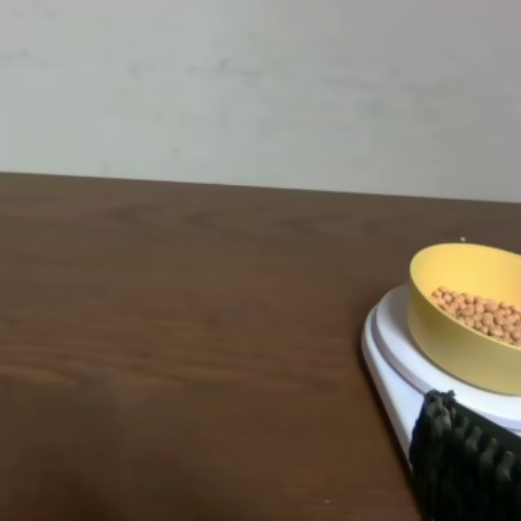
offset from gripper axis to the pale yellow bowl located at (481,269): right 21 cm and down 9 cm
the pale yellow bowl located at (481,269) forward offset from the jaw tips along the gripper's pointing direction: 24 cm
